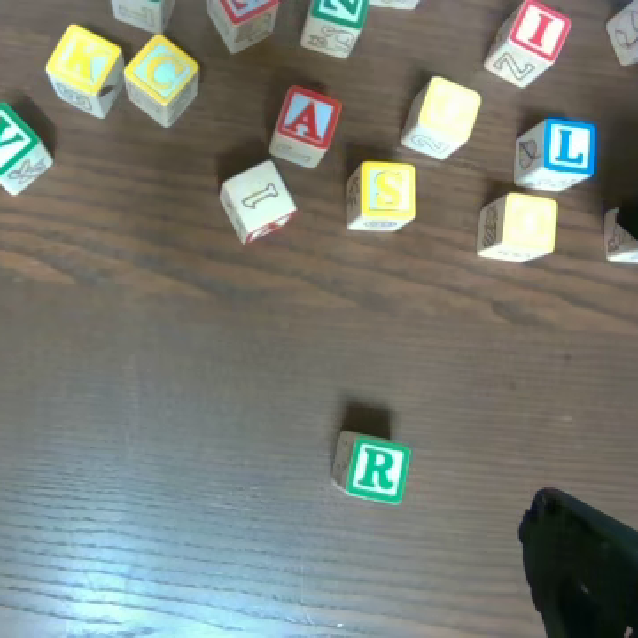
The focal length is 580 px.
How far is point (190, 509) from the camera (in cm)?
31.4
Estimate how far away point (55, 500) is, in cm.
30.8
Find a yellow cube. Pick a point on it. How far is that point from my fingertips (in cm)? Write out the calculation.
Where the fingertips would meet: at (231, 523), depth ≈ 9.5 cm
Yellow cube: at (521, 215), depth ≈ 31.1 cm
Ahead = object depth − fingertip depth = 31.1 − 9.5 = 21.6 cm
Right of the fingertips ≈ 15.6 cm
Down from the fingertips ≈ -9.0 cm
Total distance = √(ahead² + right² + down²) = √(21.6² + 15.6² + (-9.0)²) = 28.1 cm
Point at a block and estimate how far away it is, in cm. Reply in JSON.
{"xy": [2, 142], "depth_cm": 29.2}
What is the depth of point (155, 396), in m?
0.317
